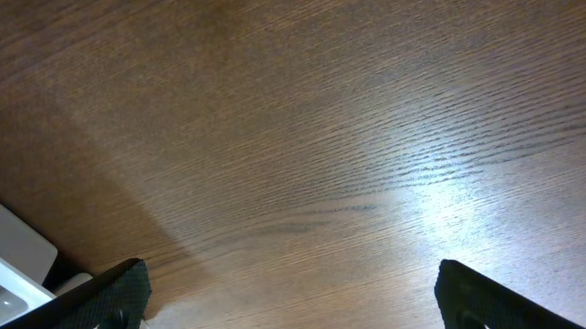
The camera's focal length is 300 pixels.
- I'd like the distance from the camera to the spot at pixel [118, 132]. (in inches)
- Estimated at 7.4 inches.
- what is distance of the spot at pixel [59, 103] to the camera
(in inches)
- Around 7.0 inches.
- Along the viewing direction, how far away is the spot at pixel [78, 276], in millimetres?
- Roughly 240 millimetres from the viewpoint.
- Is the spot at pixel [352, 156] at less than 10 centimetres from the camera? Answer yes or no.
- No.
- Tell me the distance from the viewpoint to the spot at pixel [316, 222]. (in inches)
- Roughly 8.8 inches from the viewpoint.
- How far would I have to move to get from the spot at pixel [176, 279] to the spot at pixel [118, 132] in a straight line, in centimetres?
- I get 13.2 centimetres.
